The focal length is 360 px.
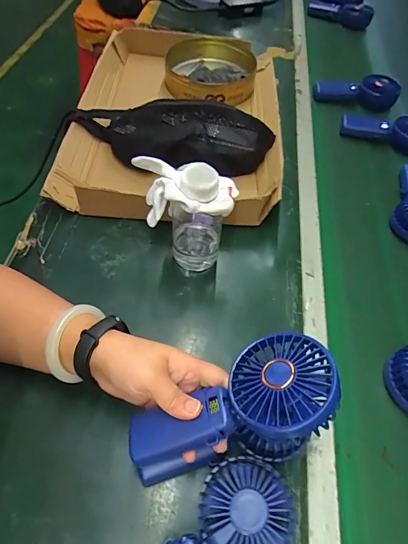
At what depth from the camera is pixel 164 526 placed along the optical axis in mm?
336

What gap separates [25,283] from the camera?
383 millimetres

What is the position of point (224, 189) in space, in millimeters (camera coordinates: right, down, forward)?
(23, -95, 414)

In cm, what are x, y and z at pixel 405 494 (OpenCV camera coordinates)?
(20.8, 23.0, 37.0)

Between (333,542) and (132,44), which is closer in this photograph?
(333,542)

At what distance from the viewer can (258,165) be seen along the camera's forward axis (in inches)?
23.85

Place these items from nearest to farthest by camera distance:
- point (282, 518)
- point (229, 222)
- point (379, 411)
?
1. point (282, 518)
2. point (379, 411)
3. point (229, 222)

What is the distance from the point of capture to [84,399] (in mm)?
400

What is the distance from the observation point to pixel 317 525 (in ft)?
1.142

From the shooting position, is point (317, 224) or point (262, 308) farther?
point (317, 224)

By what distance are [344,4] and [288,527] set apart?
1188mm

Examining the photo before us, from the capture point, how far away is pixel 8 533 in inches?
12.78

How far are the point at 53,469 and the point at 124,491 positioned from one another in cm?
7.4

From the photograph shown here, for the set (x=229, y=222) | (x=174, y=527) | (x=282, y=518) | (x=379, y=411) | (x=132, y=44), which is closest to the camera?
(x=282, y=518)

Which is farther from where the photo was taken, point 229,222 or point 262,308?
point 229,222

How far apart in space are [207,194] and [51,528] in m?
0.356

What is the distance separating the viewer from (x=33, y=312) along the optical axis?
0.352m

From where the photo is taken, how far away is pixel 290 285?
1.632ft

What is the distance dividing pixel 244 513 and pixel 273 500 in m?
0.028

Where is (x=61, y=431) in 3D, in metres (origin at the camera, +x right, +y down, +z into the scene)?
(-0.150, 0.168, 0.377)

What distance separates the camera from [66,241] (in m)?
0.511

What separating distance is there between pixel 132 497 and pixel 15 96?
6.098 feet

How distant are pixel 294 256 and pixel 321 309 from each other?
0.084m
